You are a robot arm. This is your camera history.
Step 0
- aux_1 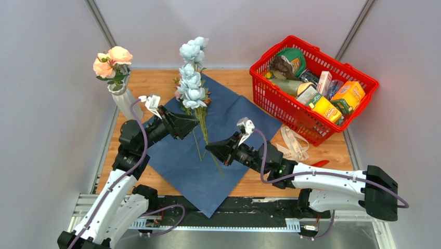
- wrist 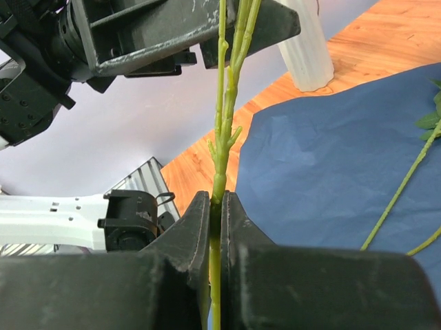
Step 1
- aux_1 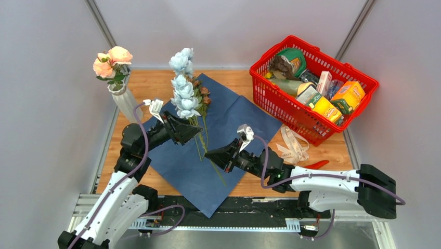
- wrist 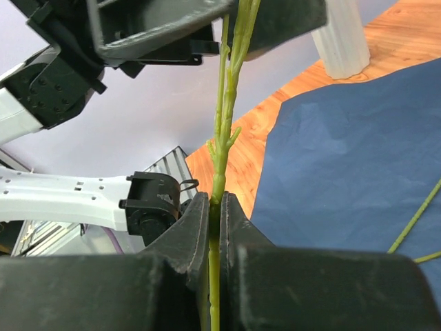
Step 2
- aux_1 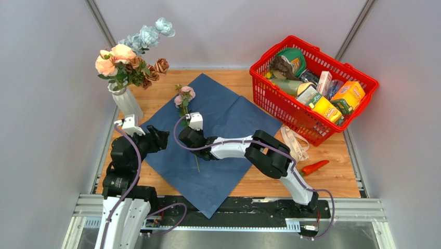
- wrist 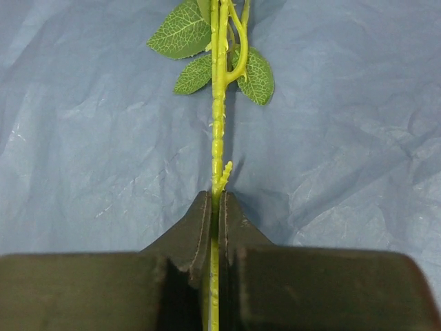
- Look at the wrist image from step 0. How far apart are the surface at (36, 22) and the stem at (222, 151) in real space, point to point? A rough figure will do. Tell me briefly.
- Close to 193 mm.
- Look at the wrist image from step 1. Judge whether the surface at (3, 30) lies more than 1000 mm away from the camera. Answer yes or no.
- No.
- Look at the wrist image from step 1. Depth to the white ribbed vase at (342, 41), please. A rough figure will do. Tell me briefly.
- Close to 513 mm.
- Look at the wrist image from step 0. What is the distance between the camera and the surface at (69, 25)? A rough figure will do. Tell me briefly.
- Estimated at 210 mm.
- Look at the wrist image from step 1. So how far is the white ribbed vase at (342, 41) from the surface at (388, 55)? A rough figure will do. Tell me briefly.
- Straight line: 101 mm.
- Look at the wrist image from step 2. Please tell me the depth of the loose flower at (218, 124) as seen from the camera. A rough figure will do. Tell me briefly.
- Around 143 mm.
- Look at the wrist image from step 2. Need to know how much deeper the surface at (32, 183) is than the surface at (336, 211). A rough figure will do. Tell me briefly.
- Just about 24 mm.
